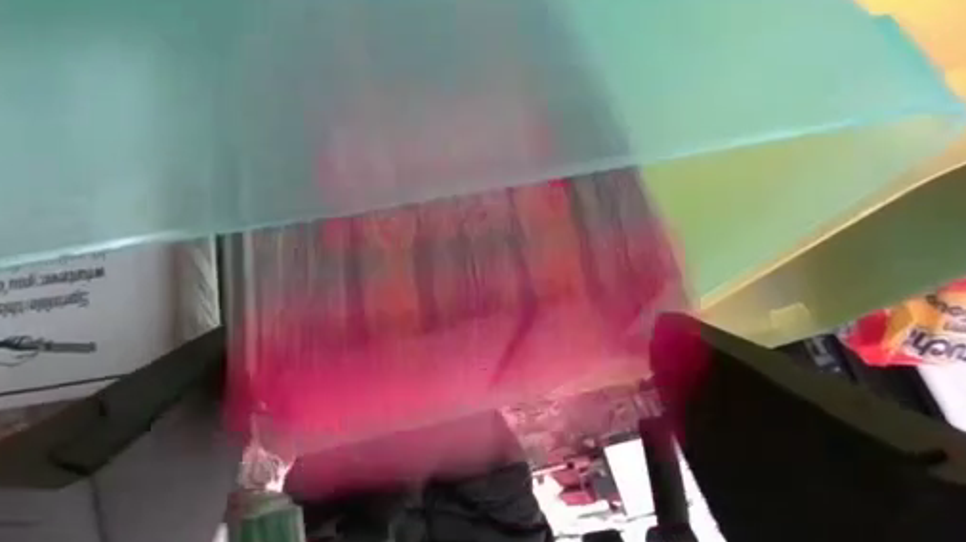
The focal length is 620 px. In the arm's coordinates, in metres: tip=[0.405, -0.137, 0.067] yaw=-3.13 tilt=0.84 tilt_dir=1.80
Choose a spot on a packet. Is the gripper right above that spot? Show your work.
Packet: pixel (434, 302)
Spot straight below the gripper: (367, 14)
Error right in the picture ≈ -0.006 m, after correcting for the viewing angle (in raw pixels, the point is right of the landing spot)
Error up in the picture ≈ 0.022 m, after correcting for the viewing angle (in raw pixels, the point is below the landing spot)
Picture right, in the arm's axes = (cos(yaw), sin(yaw)) = (cos(-3.13), sin(-3.13)) = (-1.000, -0.012)
Picture up, in the arm's axes = (-sin(yaw), cos(yaw)) = (0.012, -1.000)
Move = error right * picture right + error up * picture up = -0.006 * (-1.000, -0.012) + 0.022 * (0.012, -1.000) = (0.006, -0.022) m
Target = tip + move = (0.405, -0.137) + (0.006, -0.022) = (0.411, -0.159) m
Length of the move = sqrt(0.006^2 + (-0.022)^2) = 0.023 m
Lined up (within 0.02 m)? 0.023 >= 0.02, so no
